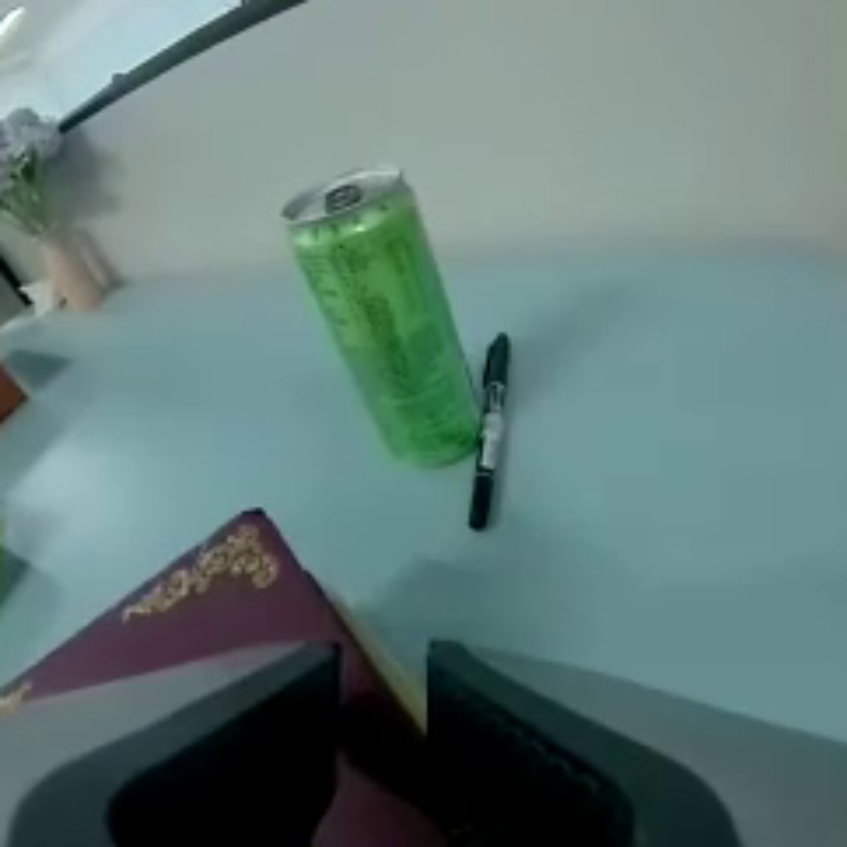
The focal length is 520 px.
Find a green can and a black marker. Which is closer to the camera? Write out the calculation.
Green can: pixel (383, 323), depth: about 22.4 cm
Black marker: pixel (488, 435), depth: about 27.3 cm
Depths: 22.4 < 27.3
Closer to the camera: green can
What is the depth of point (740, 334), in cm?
27.7
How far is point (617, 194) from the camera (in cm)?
36.8
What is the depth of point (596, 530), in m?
0.219
